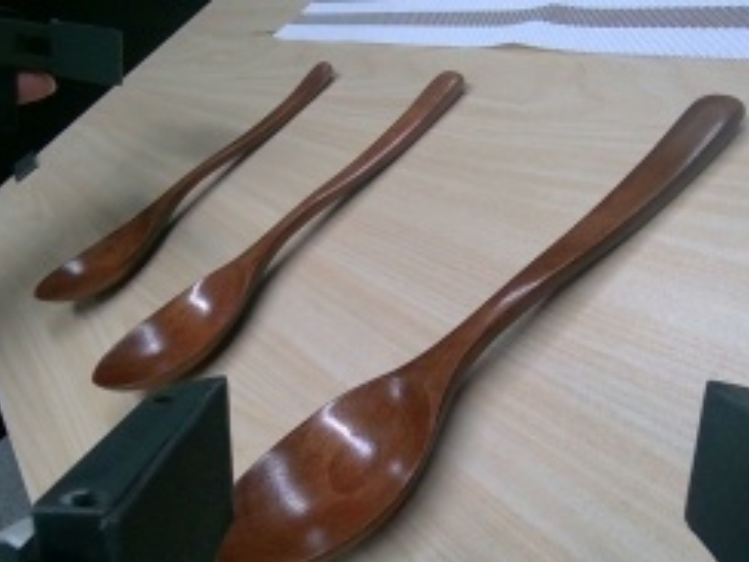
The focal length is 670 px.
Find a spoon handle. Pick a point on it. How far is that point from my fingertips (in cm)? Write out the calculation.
Where the fingertips would meet: pixel (447, 407), depth ≈ 11.2 cm
Spoon handle: pixel (704, 130), depth ≈ 18.0 cm
Forward = object depth - fingertip depth = 18.0 - 11.2 = 6.8 cm
Right of the fingertips ≈ 7.5 cm
Down from the fingertips ≈ -7.1 cm
Total distance = √(forward² + right² + down²) = √(6.8² + 7.5² + (-7.1)²) = 12.4 cm
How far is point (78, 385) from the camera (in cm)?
27.6
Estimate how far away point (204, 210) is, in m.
0.32
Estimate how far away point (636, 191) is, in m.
0.18
